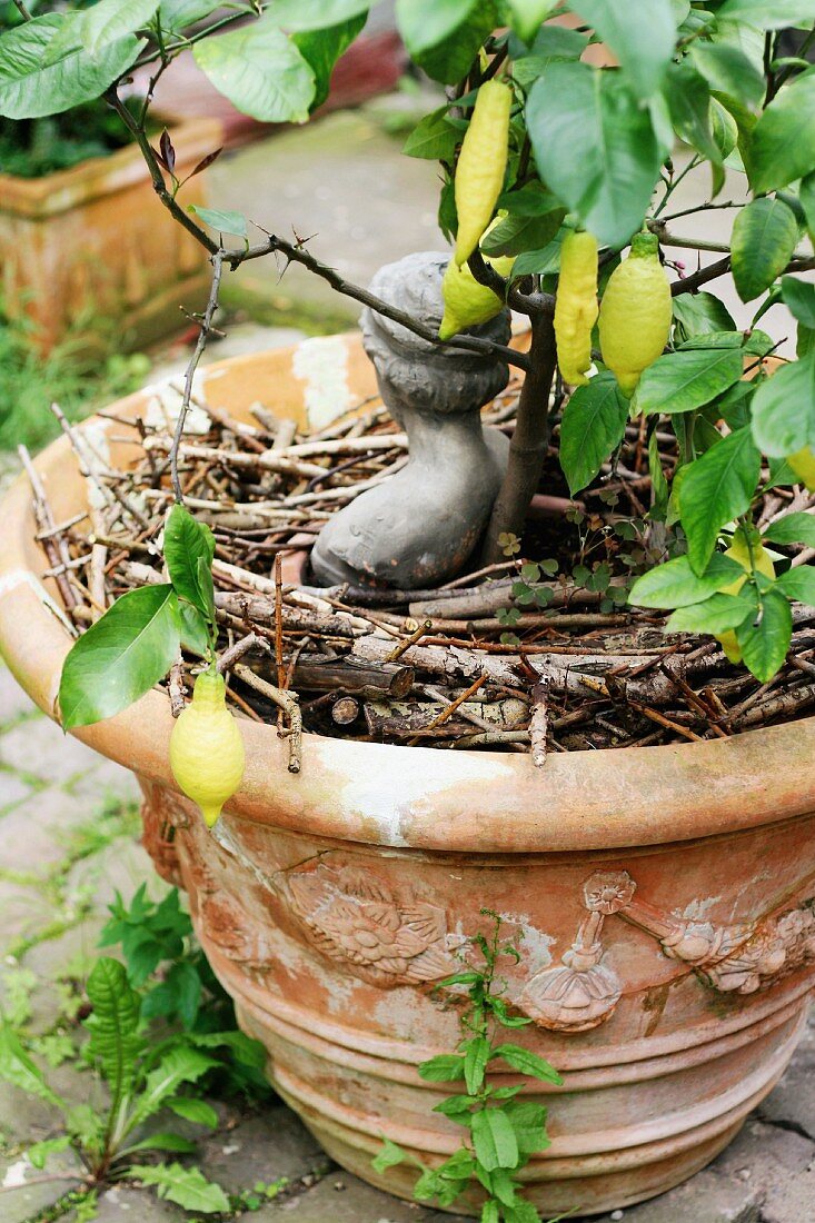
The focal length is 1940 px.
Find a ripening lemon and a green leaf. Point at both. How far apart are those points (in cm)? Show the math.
Ripening lemon: pixel (207, 747), depth ≈ 116.1 cm
Green leaf: pixel (595, 148), depth ≈ 99.9 cm
Difference in the image plane ≈ 38.7 cm
Depth difference = 116.1 − 99.9 = 16.2 cm
Distance = √(difference in the image plane² + depth difference²) = √(38.7² + 16.2²) = 42.0 cm
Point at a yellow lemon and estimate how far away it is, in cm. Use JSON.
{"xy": [481, 163], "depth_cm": 107.0}
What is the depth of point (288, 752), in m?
1.338
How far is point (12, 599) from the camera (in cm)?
154.1
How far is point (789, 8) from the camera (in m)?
1.079
